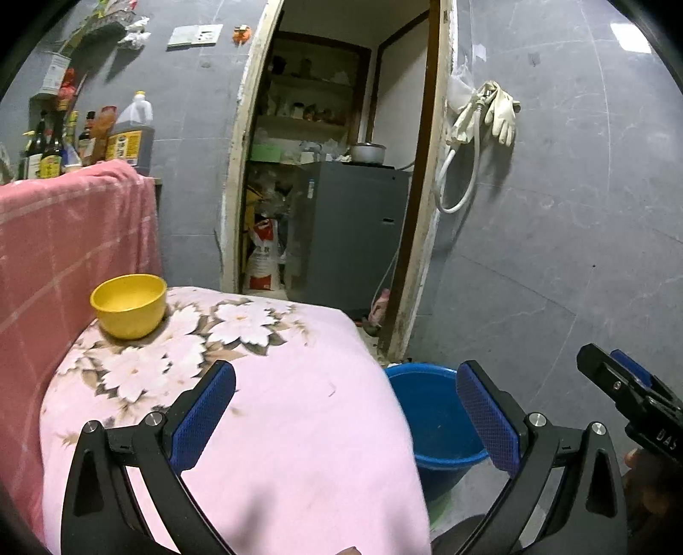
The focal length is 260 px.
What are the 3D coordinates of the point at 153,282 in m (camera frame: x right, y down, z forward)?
(-0.328, -0.009, 0.366)

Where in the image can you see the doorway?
[252, 141]

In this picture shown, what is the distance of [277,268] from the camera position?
174.3 cm

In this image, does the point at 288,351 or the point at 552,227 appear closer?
the point at 288,351

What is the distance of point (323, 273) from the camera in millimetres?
1282

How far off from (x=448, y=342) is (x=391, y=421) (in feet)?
2.73

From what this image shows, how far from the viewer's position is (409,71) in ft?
3.85

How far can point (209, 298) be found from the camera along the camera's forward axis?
422mm

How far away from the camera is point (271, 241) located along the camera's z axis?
1.66 metres

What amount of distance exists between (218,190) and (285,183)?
934 mm

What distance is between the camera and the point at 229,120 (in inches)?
23.66

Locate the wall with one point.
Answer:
(630, 36)

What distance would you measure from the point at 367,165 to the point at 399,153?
1.066ft

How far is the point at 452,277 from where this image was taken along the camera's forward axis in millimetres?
994

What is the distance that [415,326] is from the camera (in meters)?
1.12

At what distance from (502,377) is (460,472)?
1.834ft

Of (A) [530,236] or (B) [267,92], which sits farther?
(B) [267,92]

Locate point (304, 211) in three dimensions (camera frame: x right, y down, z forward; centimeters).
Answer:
(-19.5, -38.6, 128.4)
